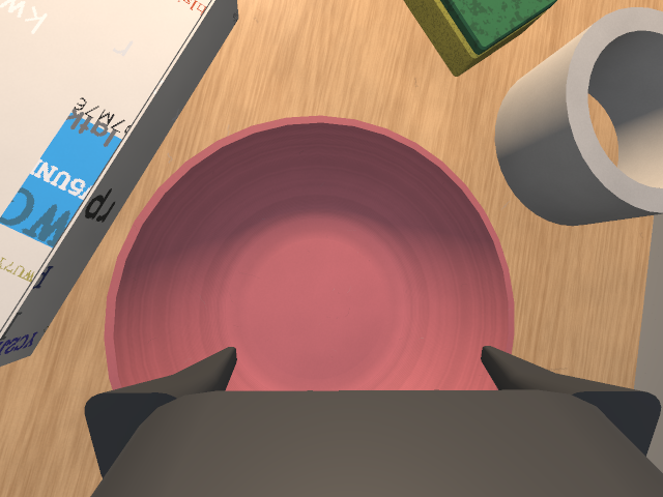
Query: What's the distance from my viewpoint to point <546, 176>?
Result: 0.173m
Query: What's the distance from my viewpoint to the bowl at <312, 266>?
Result: 0.170m
Query: What's the distance from my viewpoint to point <371, 98>?
Result: 0.186m
Query: What's the distance from my viewpoint to point <362, 309>?
Result: 0.173m
Query: What's the distance from my viewpoint to point <22, 374>?
Result: 0.147m
